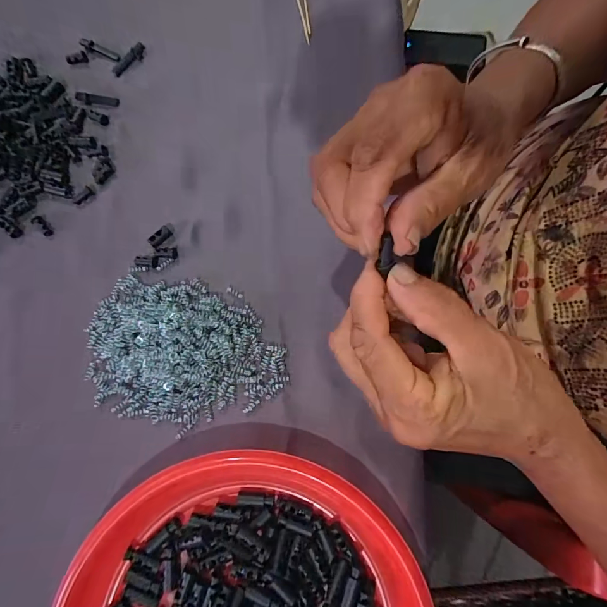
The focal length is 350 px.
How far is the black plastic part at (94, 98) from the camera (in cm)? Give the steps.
Opposite edges: (74, 96), (119, 104)
Real span ≈ 3.8 cm
Apparent span = √((119 − 74)² + (104 − 96)²) = 46 px
Distance from the camera = focal length × real span ÷ apparent span = 350 × 3.8 ÷ 46 = 28.9 cm
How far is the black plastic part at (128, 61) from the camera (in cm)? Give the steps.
Opposite edges: (114, 76), (144, 46)
Real span ≈ 3.6 cm
Apparent span = √((144 − 114)² + (76 − 46)²) = 42 px
Distance from the camera = focal length × real span ÷ apparent span = 350 × 3.6 ÷ 42 = 30.0 cm
